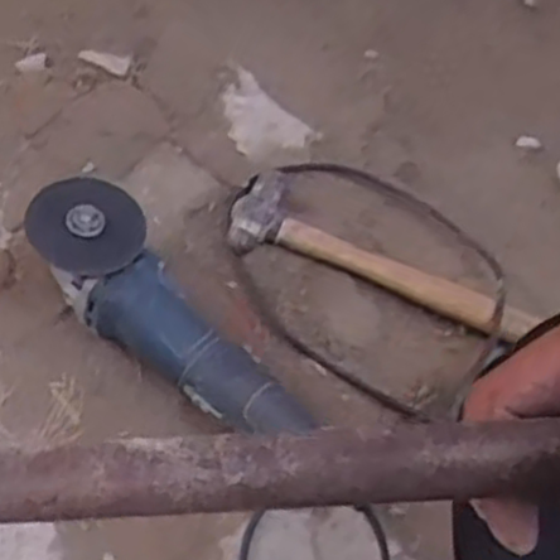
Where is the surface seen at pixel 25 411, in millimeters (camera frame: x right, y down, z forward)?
(-204, 106, 730)

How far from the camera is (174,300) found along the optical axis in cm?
73.6

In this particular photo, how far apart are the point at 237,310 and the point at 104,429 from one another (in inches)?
6.18

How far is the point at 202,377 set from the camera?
71.9 cm

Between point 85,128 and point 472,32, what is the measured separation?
1.412 ft

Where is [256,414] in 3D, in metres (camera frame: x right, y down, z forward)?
(-0.018, 0.102, 0.713)

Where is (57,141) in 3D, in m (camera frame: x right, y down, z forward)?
(-0.218, -0.136, 0.903)

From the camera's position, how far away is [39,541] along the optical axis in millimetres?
665

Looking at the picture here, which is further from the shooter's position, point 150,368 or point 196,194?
point 196,194

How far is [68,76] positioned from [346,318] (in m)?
0.409

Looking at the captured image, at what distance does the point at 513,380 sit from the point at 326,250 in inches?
22.00

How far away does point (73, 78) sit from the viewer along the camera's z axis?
3.212 feet

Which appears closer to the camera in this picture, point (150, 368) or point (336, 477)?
point (336, 477)

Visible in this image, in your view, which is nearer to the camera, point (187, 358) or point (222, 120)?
point (187, 358)

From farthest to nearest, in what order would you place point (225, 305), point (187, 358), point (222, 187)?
1. point (222, 187)
2. point (225, 305)
3. point (187, 358)

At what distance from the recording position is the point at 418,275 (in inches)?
33.00

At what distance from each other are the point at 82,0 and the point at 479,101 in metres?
0.453

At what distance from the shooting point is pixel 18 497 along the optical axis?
9.89 inches

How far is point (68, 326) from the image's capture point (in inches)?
30.31

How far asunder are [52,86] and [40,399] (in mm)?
375

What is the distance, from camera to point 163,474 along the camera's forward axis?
0.257 metres

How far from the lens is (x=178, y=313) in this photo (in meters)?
0.727

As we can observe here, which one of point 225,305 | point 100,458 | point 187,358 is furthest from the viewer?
point 225,305
